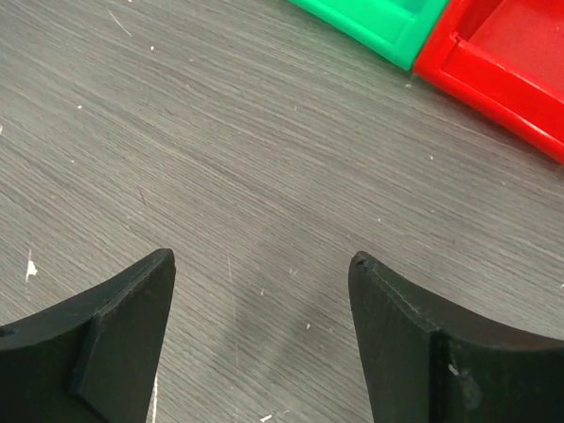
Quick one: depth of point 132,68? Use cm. 31.5 cm
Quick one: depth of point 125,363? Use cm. 9.8 cm
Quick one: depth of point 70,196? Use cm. 29.2 cm
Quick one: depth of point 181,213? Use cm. 27.7 cm
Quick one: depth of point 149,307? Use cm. 11.9 cm
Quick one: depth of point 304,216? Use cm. 26.6 cm
